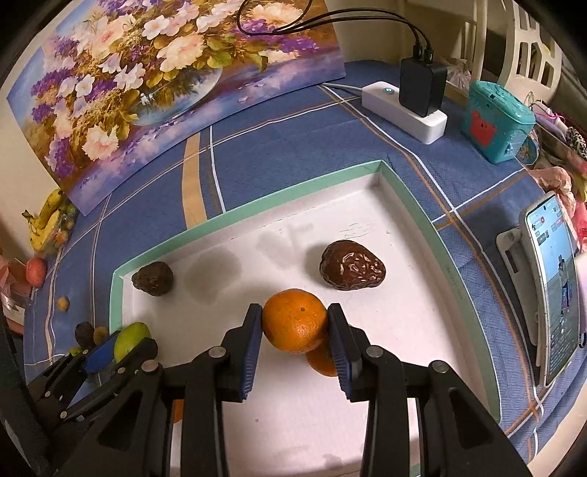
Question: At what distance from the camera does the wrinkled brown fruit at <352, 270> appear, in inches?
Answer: 5.5 inches

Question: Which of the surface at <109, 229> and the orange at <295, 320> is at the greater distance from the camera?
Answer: the surface at <109, 229>

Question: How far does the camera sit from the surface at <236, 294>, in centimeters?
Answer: 17.8 centimeters

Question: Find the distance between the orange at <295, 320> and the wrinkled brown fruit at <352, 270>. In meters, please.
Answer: 0.055 meters

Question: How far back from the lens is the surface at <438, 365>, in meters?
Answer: 0.062 meters

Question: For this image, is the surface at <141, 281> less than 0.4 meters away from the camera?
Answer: yes

